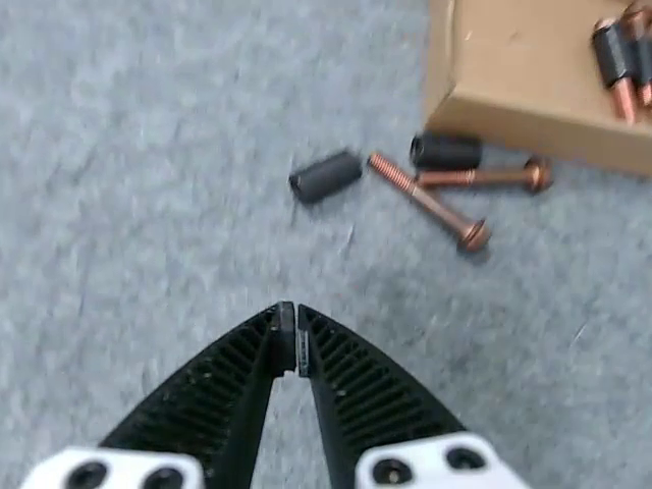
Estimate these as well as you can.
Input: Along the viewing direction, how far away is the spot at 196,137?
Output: 25.0 centimetres
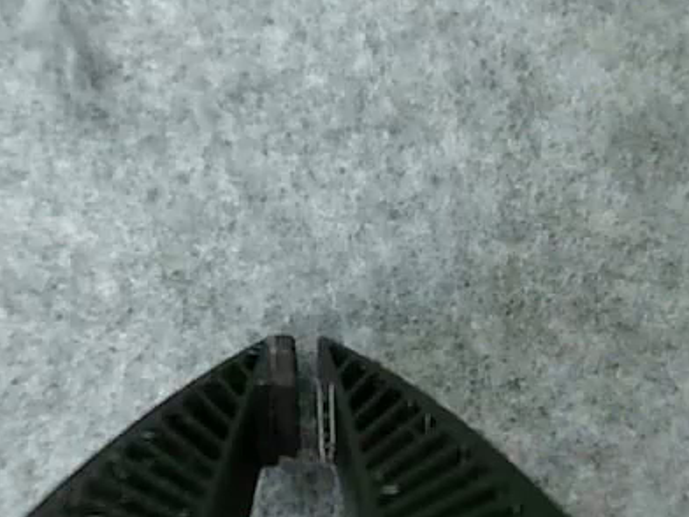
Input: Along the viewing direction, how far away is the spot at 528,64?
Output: 15.7 centimetres
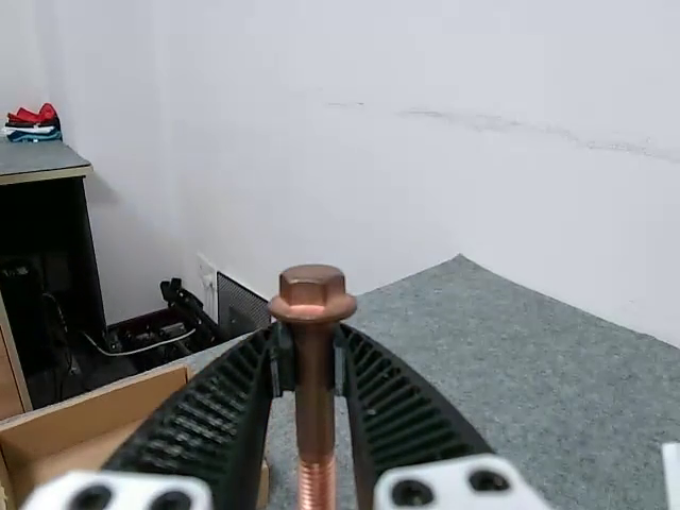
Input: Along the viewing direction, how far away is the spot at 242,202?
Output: 138.3 centimetres
